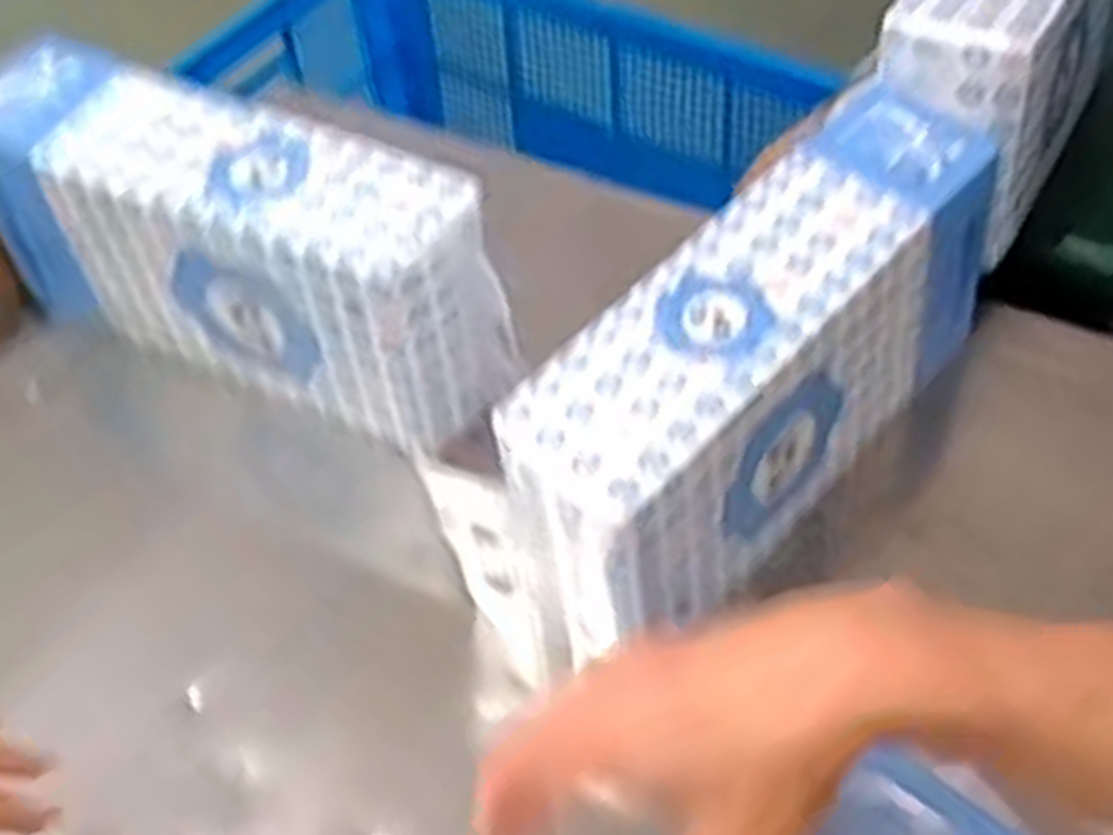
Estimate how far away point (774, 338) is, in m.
0.692
